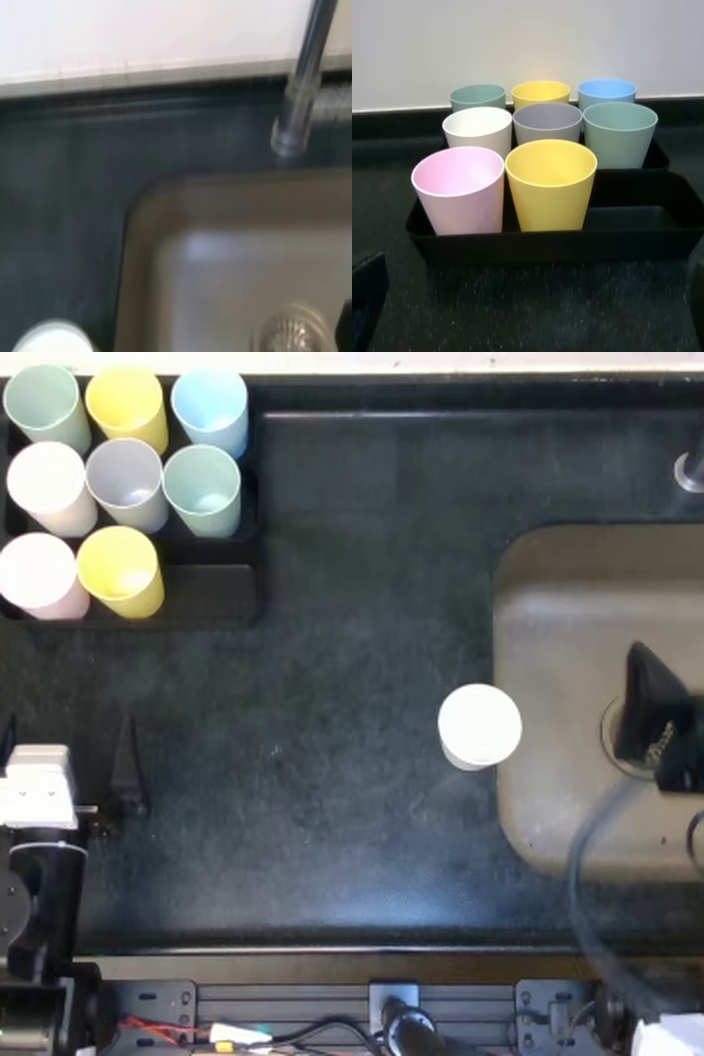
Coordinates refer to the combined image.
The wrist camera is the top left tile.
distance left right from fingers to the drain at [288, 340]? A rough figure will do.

Should be 0.12 m right.

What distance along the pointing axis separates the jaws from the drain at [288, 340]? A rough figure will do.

Approximately 0.18 m.

